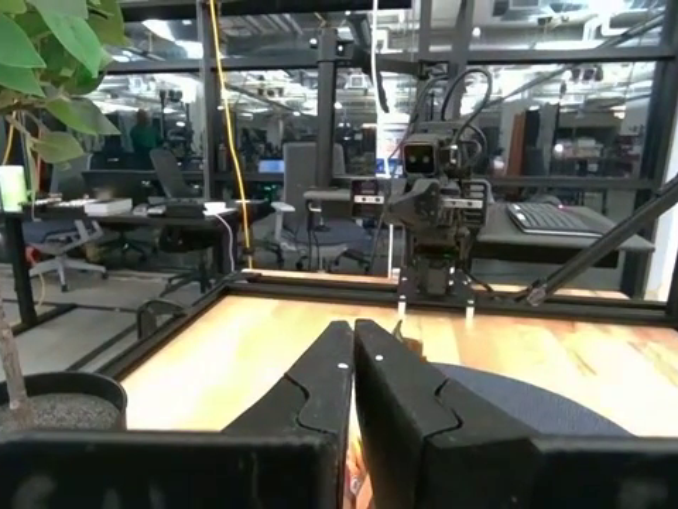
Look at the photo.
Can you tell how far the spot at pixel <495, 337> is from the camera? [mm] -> The depth is 661 millimeters.
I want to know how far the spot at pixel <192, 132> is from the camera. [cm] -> Looks like 363.3 centimeters.
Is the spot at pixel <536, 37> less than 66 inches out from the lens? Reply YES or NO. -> NO.
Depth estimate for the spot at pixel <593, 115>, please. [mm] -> Somewhere near 3261 millimeters.
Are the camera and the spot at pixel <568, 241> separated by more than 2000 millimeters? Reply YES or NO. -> NO.
